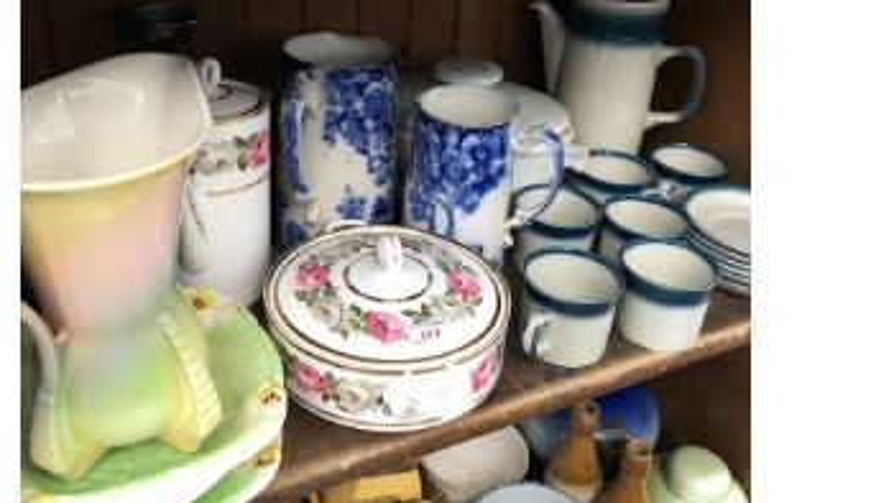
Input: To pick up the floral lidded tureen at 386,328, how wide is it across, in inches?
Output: 7.4 in
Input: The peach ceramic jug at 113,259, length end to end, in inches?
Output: 10.1 in
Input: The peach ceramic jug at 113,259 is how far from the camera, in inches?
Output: 30.3 in
